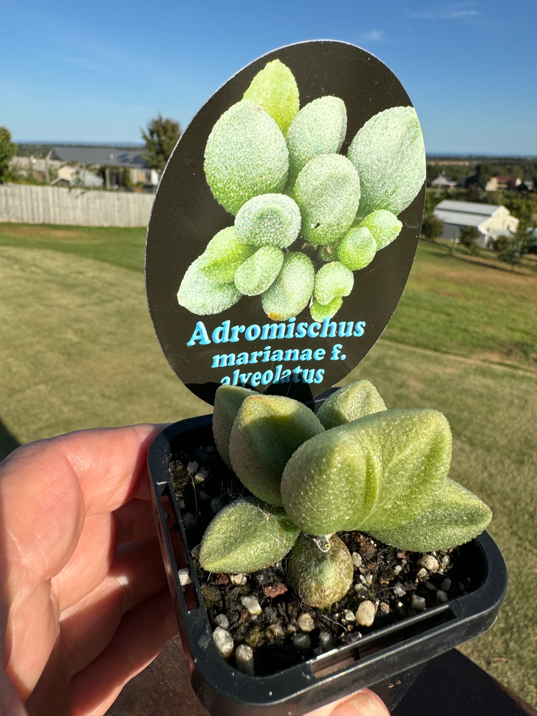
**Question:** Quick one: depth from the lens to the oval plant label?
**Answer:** It's roughly 16.2 cm from the lens.

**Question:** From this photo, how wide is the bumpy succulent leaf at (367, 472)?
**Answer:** Looks like 2.2 cm.

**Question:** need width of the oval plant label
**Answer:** It's about 7.4 cm across.

